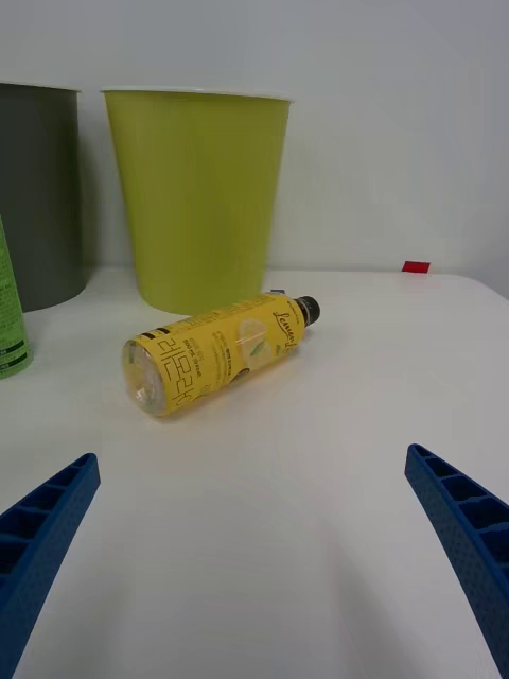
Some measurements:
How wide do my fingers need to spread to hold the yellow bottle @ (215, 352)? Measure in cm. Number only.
5.9
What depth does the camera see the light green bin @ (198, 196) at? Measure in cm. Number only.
41.4
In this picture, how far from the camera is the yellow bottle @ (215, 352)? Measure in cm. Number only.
31.8
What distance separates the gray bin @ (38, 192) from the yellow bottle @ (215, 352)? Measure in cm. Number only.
27.4
